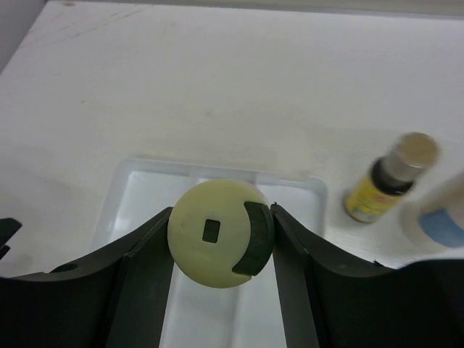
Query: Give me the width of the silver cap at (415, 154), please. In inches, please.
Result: 1.0 inches
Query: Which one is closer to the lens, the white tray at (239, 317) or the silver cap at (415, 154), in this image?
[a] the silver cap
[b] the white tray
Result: [a]
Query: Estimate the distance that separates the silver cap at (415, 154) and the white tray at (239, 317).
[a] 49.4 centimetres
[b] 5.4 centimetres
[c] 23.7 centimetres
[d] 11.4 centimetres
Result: [c]
